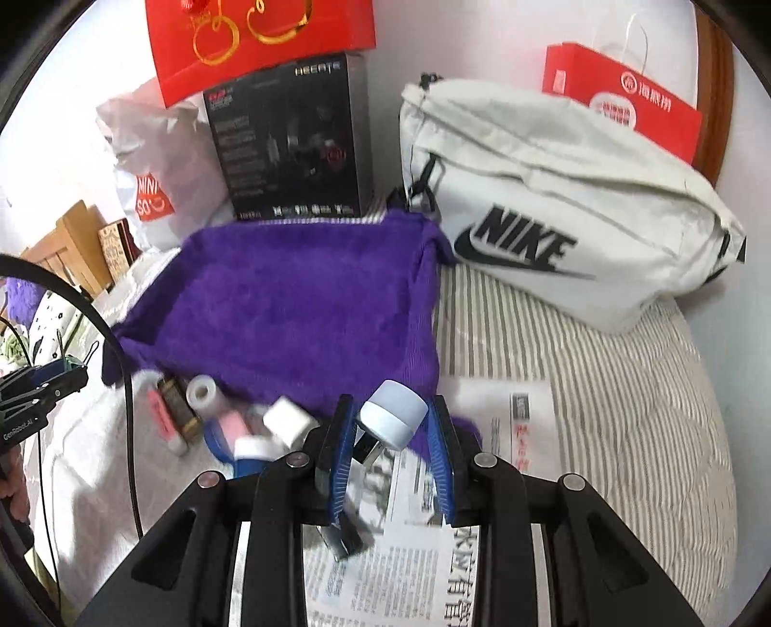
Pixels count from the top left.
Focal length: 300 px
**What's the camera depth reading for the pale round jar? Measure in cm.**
About 10.5 centimeters.

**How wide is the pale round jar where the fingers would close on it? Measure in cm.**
Best guess: 2.2 centimeters.

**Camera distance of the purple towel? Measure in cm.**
Roughly 27.5 centimeters.

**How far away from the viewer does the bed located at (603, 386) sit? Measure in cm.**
21.0 centimeters from the camera.

